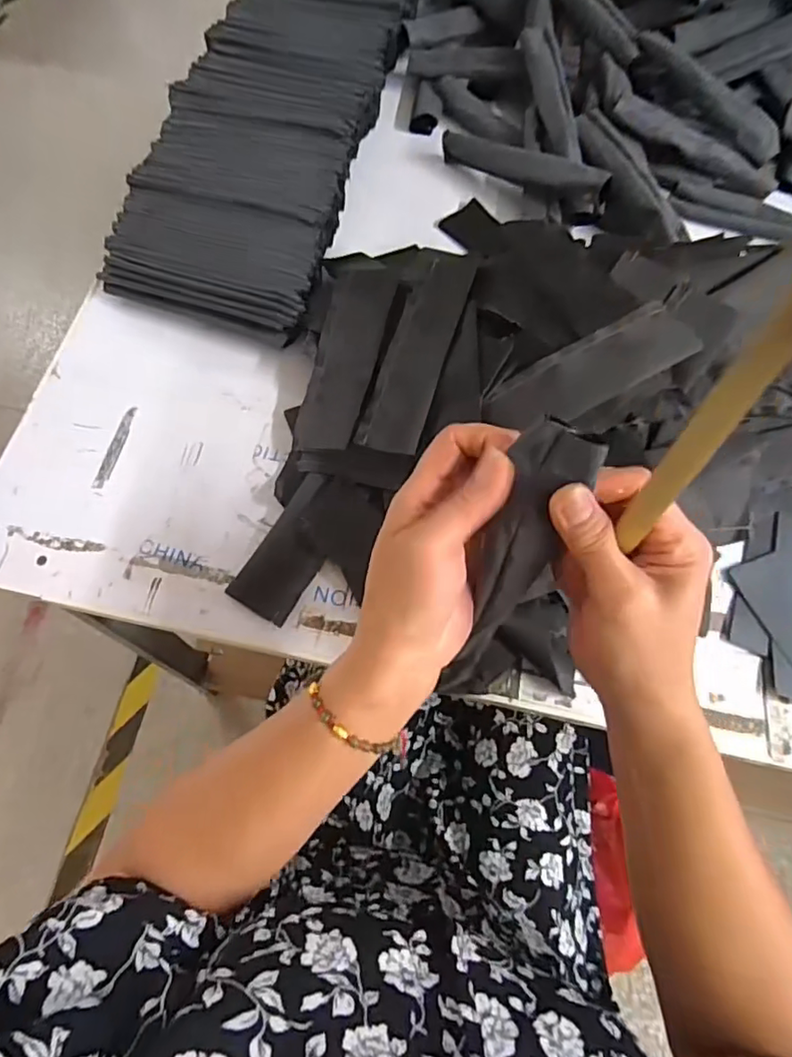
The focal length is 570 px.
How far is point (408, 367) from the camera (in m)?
0.47
